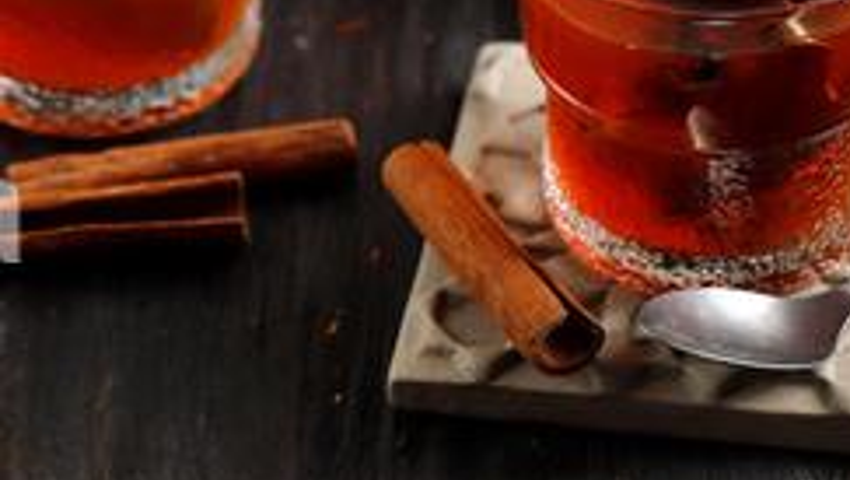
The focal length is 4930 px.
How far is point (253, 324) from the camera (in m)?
0.946
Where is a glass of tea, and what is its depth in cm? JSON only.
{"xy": [718, 26], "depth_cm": 89.6}
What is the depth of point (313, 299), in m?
0.953
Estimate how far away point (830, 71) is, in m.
0.913
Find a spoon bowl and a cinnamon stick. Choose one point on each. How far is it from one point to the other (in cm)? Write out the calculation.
Spoon bowl: at (750, 324), depth ≈ 91.9 cm
Cinnamon stick: at (491, 261), depth ≈ 93.2 cm
Offset across the image ≈ 4.9 cm
Depth offset = 93.2 − 91.9 = 1.3 cm
Straight-line distance = √(offset across the image² + depth offset²) = √(4.9² + 1.3²) = 5.1 cm
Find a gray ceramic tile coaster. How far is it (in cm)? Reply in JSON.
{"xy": [669, 383], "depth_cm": 91.6}
